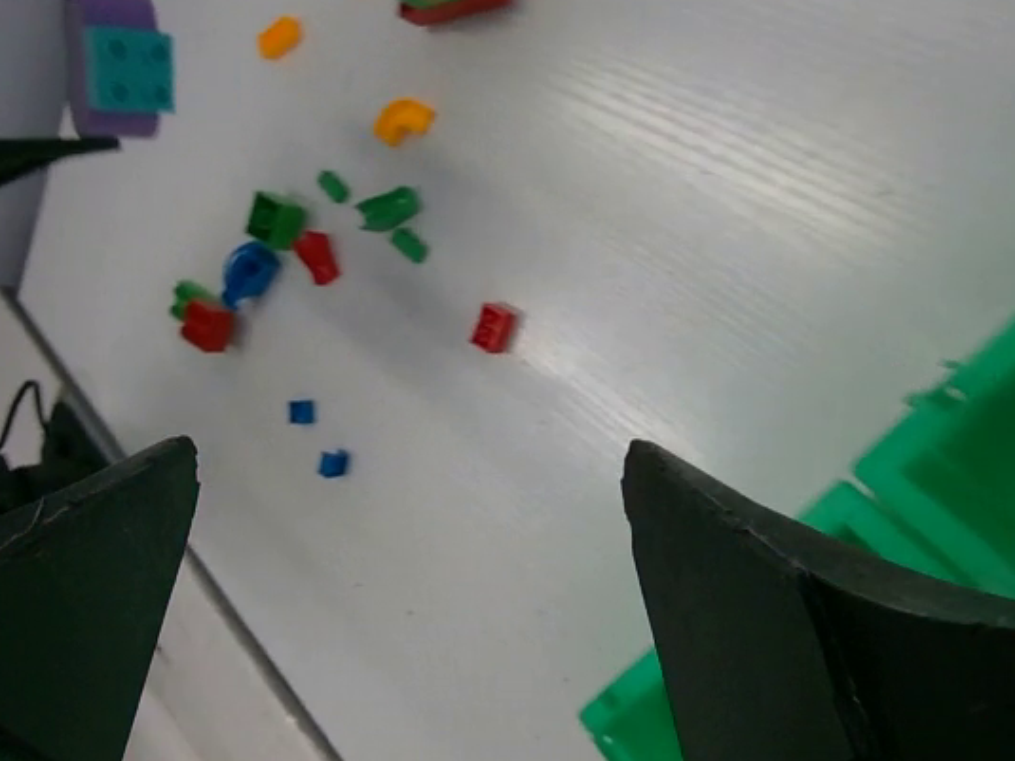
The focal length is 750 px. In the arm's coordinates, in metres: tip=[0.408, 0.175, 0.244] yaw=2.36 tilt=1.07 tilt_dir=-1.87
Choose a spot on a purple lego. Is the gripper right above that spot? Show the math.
Purple lego: pixel (92, 6)
Where the gripper would land: (766, 413)
Gap right in the image ≈ -0.202 m
Gap up in the image ≈ 0.168 m
Image right, in the arm's axes = (cos(yaw), sin(yaw)) = (cos(2.36), sin(2.36)) = (-0.710, 0.704)
Image up, in the arm's axes = (-sin(yaw), cos(yaw)) = (-0.704, -0.710)
Move = gap right · image right + gap up · image up = -0.202 · (-0.710, 0.704) + 0.168 · (-0.704, -0.710) = (0.025, -0.261) m
Target = tip + move = (0.408, 0.175) + (0.025, -0.261) = (0.433, -0.086) m
Length of the move = √(0.025² + (-0.261)²) = 0.262 m
Lined up (within 0.02 m)? 0.262 ≥ 0.02, so no
